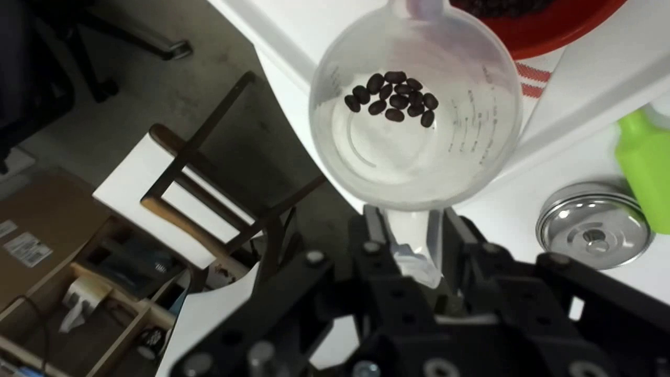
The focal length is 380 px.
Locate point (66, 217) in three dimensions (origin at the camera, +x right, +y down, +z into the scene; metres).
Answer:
(-1.223, 0.128, 1.748)

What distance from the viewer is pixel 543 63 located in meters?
0.337

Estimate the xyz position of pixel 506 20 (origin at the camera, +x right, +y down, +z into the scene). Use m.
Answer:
(0.141, -0.139, 0.316)

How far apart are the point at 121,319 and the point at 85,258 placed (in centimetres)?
39.9

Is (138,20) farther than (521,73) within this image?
Yes

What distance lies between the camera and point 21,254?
157.5 centimetres

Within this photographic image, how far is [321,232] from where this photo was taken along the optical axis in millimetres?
1719

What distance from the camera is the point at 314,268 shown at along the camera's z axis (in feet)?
0.374

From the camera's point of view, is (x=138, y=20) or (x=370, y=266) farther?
(x=138, y=20)

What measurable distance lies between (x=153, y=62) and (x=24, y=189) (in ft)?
3.097

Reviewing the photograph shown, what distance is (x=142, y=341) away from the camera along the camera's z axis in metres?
1.596

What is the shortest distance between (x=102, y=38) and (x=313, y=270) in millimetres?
1657

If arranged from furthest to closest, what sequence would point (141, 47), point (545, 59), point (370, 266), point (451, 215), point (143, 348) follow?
point (143, 348) → point (141, 47) → point (545, 59) → point (451, 215) → point (370, 266)

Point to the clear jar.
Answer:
(403, 152)

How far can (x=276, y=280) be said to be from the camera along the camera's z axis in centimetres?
10.9

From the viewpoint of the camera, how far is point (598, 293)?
4.20 inches

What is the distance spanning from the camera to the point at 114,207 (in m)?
1.177

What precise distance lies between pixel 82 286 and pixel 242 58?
1096 millimetres
